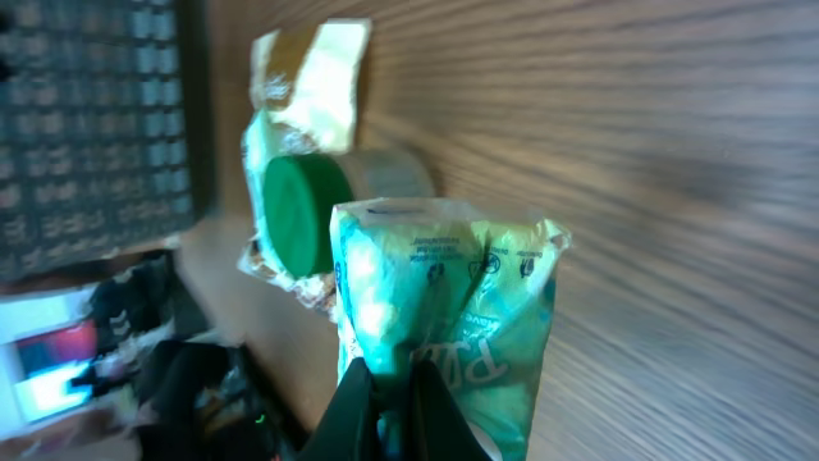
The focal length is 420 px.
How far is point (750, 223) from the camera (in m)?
0.136
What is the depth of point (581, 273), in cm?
18.5
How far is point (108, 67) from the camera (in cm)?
43.8
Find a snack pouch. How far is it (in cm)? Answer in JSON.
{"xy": [444, 261], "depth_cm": 8.2}
